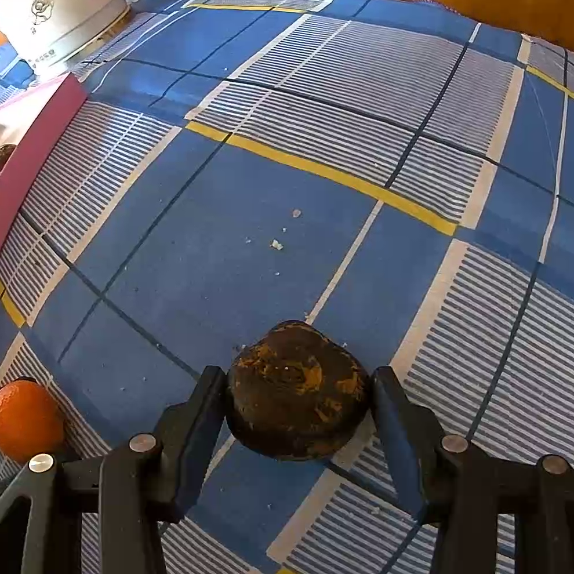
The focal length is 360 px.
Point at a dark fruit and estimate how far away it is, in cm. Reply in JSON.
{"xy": [297, 391], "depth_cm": 10.5}
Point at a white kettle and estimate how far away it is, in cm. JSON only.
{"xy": [59, 20], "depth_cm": 24.0}
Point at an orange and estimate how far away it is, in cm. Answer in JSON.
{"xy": [25, 420], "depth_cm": 11.2}
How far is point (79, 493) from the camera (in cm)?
6.0
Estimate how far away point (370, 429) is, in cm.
11.9
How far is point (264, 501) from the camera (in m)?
0.11
